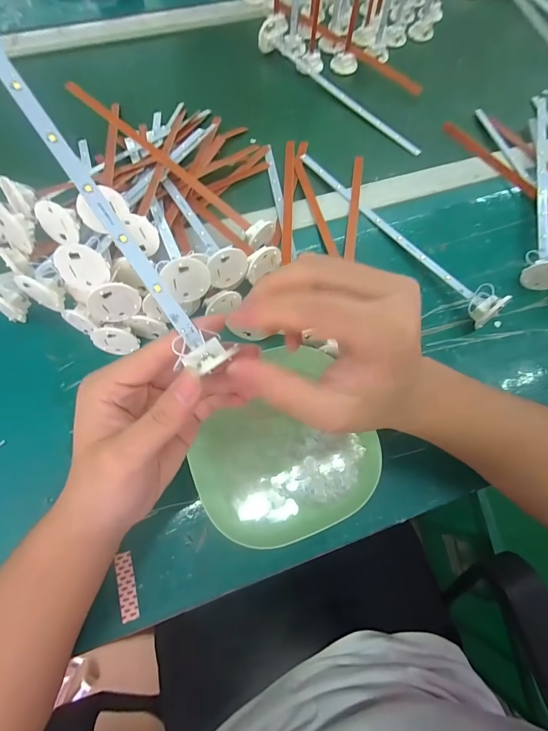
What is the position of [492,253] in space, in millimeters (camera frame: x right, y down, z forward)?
(239, -123, 362)

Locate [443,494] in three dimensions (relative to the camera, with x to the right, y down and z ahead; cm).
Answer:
(14.0, 10.6, 27.4)

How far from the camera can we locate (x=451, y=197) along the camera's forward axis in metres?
0.390

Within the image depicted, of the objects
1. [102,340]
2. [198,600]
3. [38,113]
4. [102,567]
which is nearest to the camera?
[38,113]

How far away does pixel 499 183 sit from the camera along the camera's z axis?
0.401m

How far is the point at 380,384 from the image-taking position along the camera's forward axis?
0.161 metres

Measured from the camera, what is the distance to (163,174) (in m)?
0.344

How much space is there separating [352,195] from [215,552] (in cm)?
38.9

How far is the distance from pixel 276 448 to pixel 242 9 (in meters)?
0.702

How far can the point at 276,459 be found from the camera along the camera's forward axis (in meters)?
0.276

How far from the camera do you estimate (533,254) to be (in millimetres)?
335

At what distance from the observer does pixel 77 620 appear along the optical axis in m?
0.210

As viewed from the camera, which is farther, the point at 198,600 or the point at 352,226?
the point at 352,226

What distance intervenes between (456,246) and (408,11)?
1.644ft

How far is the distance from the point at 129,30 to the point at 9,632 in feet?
2.516

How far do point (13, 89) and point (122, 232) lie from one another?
0.096m

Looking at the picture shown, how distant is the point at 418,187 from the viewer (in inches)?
15.57

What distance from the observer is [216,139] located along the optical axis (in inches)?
16.14

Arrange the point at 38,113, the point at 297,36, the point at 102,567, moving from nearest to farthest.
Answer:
the point at 38,113 < the point at 102,567 < the point at 297,36

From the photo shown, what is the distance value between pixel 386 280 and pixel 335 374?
2.06 inches

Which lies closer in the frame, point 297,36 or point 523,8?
point 297,36

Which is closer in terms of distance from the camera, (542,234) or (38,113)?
(38,113)

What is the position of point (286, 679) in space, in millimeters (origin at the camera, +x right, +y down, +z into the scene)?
(13, 334, 353)
